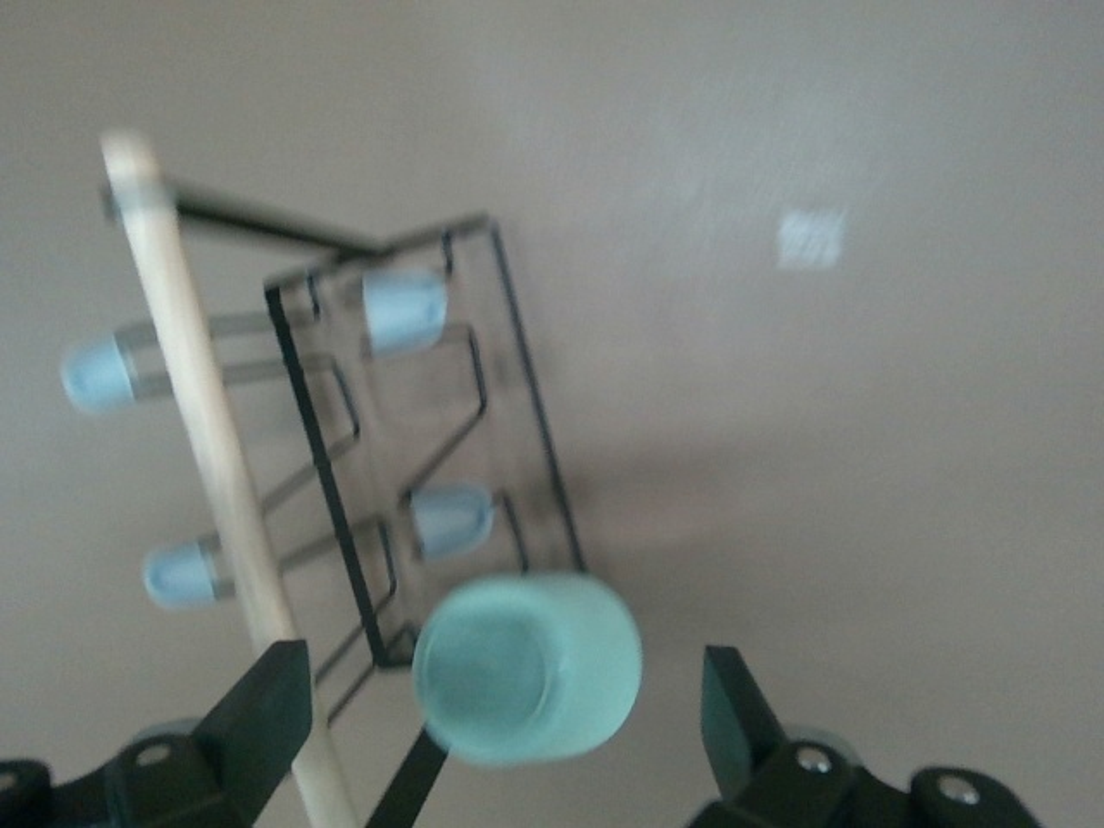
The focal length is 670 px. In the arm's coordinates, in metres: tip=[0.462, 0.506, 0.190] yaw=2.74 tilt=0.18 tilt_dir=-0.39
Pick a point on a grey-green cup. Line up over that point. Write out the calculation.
Grey-green cup: pixel (526, 666)
Where the gripper would land: (597, 485)
Gap right in the image ≈ -0.011 m
Gap up in the image ≈ -0.036 m
Image right, in the arm's axes = (cos(yaw), sin(yaw)) = (cos(2.74), sin(2.74)) = (-0.920, 0.391)
Image up, in the arm's axes = (-sin(yaw), cos(yaw)) = (-0.391, -0.920)
Move = gap right × image right + gap up × image up = -0.011 × (-0.920, 0.391) + (-0.036) × (-0.391, -0.920) = (0.024, 0.029) m
Target = tip + move = (0.462, 0.506) + (0.024, 0.029) = (0.486, 0.535) m
Distance to move = √(0.024² + 0.029²) = 0.038 m
Already lined up (within 0.02 m)? 0.038 ≥ 0.02, so no
